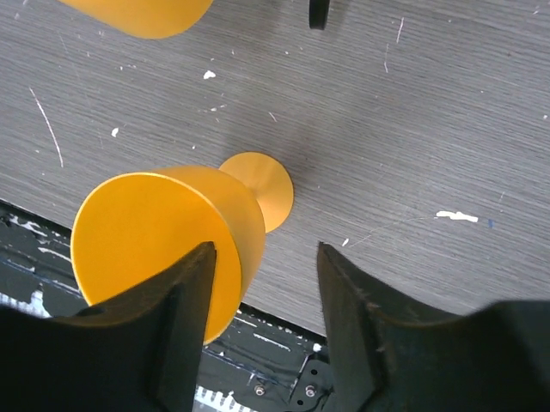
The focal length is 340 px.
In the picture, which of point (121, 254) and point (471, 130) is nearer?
point (121, 254)

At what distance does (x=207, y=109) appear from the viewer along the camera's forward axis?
292mm

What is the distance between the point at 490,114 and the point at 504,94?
0.02 m

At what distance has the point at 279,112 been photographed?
28.0 cm

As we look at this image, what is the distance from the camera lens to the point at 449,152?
26.1 cm

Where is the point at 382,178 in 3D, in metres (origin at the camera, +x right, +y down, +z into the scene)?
(0.092, -0.025, 0.276)

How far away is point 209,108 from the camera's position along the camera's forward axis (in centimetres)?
29.1

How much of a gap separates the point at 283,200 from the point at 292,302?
10.0 centimetres

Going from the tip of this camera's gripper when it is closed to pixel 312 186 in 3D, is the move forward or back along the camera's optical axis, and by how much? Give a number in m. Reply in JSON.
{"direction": "forward", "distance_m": 0.140}

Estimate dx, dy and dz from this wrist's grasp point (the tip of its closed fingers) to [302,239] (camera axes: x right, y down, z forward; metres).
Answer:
(0.031, 0.008, 0.153)

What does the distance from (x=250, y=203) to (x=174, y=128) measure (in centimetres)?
16.5

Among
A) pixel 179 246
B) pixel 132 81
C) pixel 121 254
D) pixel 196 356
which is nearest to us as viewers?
pixel 196 356

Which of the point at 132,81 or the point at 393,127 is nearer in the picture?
the point at 393,127

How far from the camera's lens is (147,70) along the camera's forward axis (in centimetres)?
29.4

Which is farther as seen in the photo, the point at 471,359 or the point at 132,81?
the point at 132,81

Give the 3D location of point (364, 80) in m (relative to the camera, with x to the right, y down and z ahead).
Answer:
(0.073, -0.101, 0.261)

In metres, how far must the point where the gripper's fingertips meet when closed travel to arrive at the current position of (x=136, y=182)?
0.07

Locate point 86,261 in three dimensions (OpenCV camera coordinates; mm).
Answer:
(-87, 24, 158)

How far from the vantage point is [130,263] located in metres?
0.18

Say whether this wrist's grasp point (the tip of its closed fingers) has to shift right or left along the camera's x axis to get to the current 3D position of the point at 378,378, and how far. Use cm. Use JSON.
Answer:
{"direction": "right", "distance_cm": 2.3}

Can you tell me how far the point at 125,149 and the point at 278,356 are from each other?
0.823 feet

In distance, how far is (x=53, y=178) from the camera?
0.34m

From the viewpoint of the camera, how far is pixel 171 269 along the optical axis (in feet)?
0.35

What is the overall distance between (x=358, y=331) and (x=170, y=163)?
270 mm

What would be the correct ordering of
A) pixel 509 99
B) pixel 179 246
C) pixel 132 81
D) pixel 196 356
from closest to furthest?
pixel 196 356
pixel 179 246
pixel 509 99
pixel 132 81

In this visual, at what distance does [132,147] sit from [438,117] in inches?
10.41

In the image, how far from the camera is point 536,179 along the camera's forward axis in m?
0.25
